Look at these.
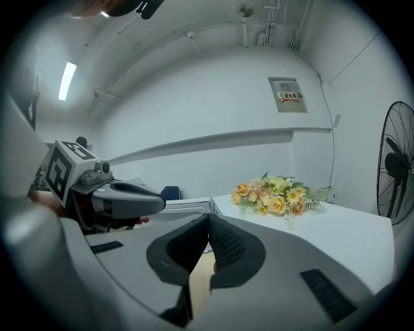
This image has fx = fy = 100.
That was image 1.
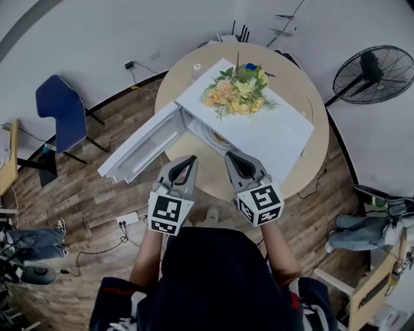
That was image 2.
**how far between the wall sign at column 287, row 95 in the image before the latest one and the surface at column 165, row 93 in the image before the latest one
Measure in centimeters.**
182 centimetres

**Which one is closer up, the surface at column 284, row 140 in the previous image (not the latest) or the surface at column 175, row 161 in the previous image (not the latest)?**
the surface at column 284, row 140 in the previous image (not the latest)

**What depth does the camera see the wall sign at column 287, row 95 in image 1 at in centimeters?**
90 centimetres

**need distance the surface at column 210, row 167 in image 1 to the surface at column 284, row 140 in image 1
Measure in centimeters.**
107 centimetres

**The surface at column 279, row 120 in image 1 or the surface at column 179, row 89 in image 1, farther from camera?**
the surface at column 179, row 89 in image 1

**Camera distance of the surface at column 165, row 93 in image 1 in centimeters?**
133 centimetres

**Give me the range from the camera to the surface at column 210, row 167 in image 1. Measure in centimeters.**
136 centimetres

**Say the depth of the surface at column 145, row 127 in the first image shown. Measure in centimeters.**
149 centimetres

